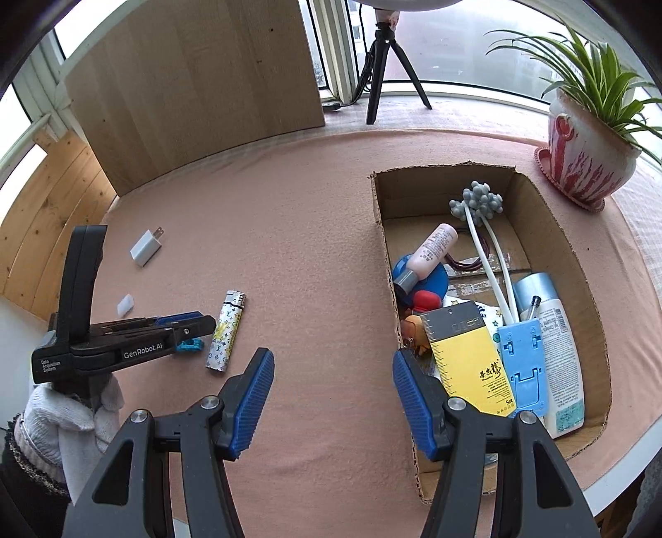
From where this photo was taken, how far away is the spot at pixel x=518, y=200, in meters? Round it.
0.21 meters
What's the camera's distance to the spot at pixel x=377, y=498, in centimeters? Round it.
15 centimeters
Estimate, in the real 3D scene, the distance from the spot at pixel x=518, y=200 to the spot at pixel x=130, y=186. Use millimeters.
749 millimeters
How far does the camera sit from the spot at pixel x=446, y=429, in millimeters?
64 millimeters
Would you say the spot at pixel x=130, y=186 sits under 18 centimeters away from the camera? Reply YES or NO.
NO
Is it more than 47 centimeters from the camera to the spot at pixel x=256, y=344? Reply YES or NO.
NO
